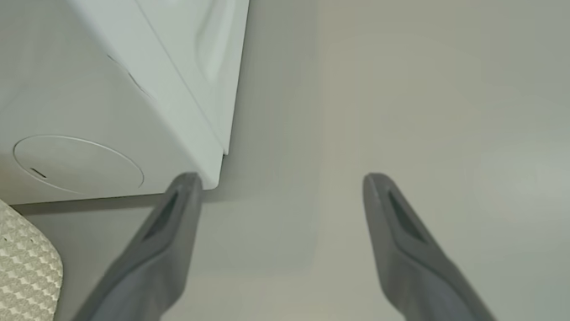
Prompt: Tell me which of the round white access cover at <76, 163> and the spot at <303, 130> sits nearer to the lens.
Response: round white access cover at <76, 163>

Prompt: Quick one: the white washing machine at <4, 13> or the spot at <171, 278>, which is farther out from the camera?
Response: white washing machine at <4, 13>

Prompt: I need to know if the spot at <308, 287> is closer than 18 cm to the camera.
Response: No

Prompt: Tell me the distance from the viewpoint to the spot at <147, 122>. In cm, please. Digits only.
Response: 32.5

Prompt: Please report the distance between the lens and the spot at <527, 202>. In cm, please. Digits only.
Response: 37.7

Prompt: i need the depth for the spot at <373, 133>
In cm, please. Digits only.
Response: 46.0

